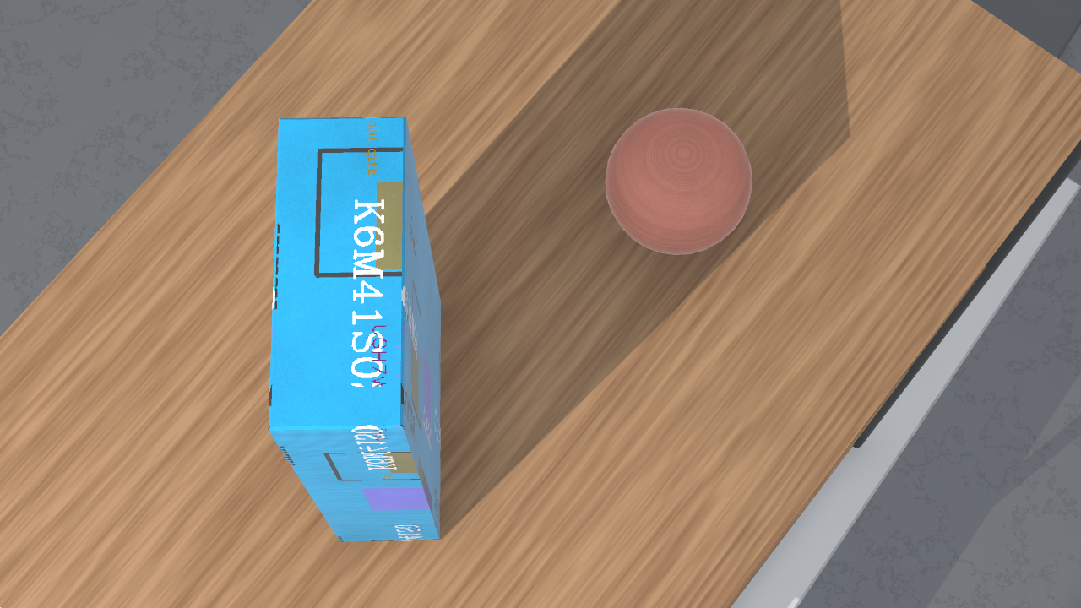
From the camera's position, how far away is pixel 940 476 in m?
2.12

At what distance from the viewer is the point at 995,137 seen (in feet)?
2.33

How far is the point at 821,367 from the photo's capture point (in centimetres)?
68.0

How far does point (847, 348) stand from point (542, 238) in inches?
5.04

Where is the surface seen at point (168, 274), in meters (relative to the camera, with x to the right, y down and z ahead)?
(-0.148, -0.012, 0.692)

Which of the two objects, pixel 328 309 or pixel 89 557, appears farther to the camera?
pixel 89 557

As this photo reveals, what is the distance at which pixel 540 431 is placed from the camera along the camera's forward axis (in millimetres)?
673

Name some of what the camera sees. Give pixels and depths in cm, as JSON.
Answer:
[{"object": "box", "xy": [356, 328], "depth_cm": 49.6}]

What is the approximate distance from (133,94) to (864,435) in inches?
52.20

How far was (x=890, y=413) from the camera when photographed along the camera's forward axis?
1.31 m

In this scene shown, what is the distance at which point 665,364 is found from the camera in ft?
2.23

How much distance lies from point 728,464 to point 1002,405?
156.4cm

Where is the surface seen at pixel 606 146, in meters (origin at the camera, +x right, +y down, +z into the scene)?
(0.027, -0.064, 0.709)

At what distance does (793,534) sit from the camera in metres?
1.28

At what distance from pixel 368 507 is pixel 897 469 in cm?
161.2

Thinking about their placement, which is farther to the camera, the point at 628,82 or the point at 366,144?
the point at 628,82

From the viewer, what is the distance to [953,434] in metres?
2.14
